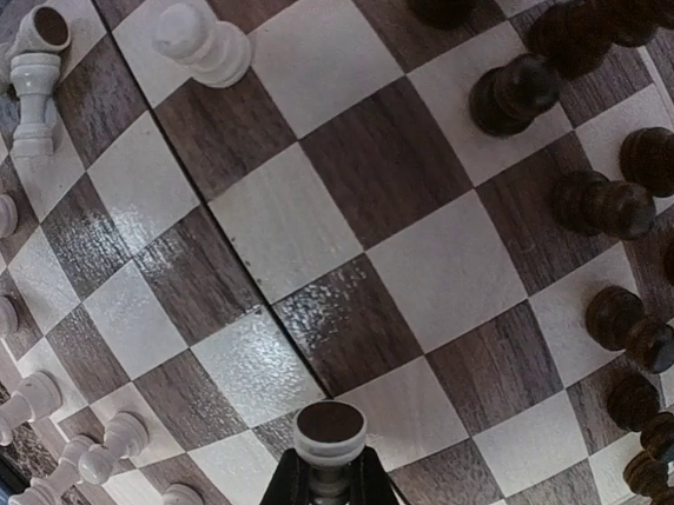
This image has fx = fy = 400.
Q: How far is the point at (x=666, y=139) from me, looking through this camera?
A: approximately 6.7 cm
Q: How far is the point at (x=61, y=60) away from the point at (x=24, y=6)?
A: approximately 3.7 cm
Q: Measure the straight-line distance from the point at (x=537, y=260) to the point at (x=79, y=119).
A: approximately 13.3 cm
